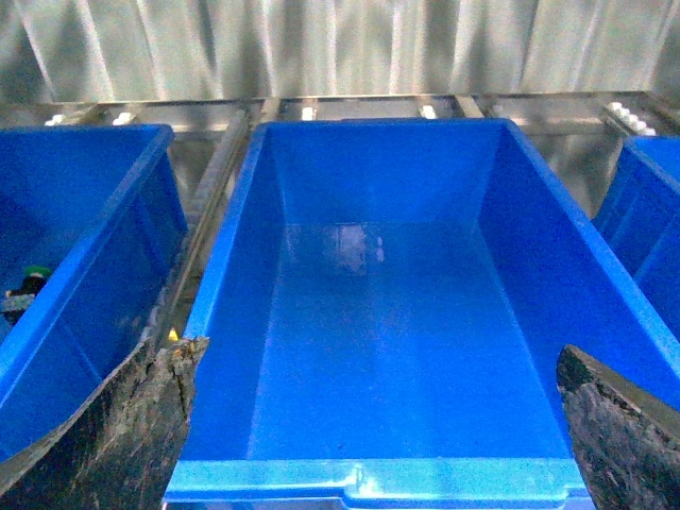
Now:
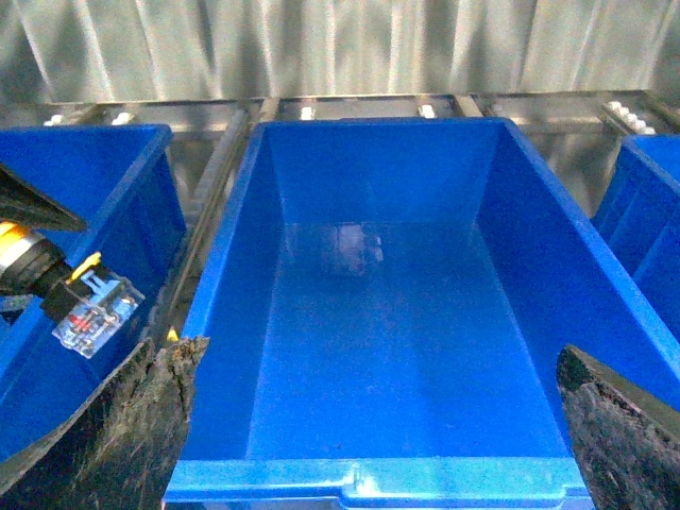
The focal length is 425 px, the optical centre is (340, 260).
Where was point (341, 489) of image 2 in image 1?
[344, 489]
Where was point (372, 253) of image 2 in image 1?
[373, 253]
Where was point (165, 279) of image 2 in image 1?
[166, 280]
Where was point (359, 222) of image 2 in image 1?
[361, 223]
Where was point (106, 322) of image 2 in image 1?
moved
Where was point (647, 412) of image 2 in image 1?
on the gripper
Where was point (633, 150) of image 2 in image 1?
[634, 151]
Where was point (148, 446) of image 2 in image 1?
on the gripper
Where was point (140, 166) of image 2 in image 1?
[142, 166]
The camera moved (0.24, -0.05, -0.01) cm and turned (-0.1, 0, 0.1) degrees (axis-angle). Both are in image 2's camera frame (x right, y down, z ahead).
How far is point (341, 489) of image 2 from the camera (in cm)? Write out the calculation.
In image 1: (344, 489)
Lens distortion: small
Without the rotation = (344, 489) rotated by (0.1, 0, -0.1) degrees = (344, 488)
Disparity in x = 344 − 341 = 3 px, too small to triangulate
Depth by eye ≈ 21.9 cm
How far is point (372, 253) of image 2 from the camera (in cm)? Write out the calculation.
In image 1: (373, 253)
Lens distortion: small
Without the rotation = (373, 253) rotated by (0.1, 0, -0.1) degrees = (373, 252)
Disparity in x = 373 − 372 = 1 px, too small to triangulate
Depth by eye ≈ 66.9 cm
